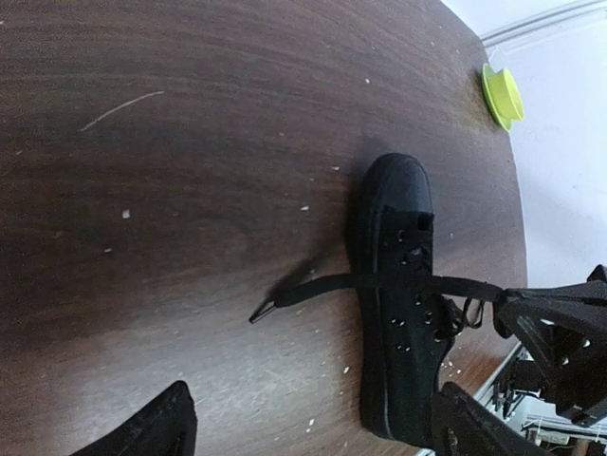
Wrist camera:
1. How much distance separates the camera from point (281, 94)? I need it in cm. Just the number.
22.1
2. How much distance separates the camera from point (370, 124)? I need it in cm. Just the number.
28.3
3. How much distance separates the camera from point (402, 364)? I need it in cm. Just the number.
22.2
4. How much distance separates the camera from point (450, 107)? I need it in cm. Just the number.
40.9
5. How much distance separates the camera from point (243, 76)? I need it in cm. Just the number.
20.2
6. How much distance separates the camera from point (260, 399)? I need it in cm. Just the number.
19.2
